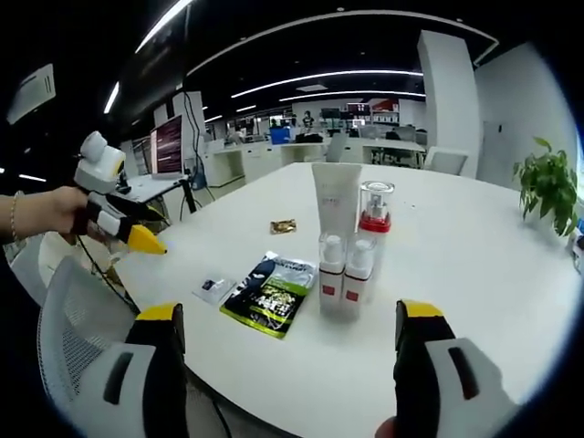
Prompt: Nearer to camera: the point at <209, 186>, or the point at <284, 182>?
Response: The point at <284, 182> sits closer.

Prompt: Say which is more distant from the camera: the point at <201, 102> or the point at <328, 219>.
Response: Probably the point at <201, 102>.

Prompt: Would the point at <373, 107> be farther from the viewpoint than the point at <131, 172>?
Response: yes

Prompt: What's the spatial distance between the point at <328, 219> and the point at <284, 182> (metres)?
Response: Best guess: 0.64 metres.

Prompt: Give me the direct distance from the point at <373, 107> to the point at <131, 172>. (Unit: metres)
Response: roughly 7.11 metres

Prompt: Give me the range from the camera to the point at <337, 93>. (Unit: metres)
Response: Looks like 4.81 metres.

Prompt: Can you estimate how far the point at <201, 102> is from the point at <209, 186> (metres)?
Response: Roughly 2.49 metres.

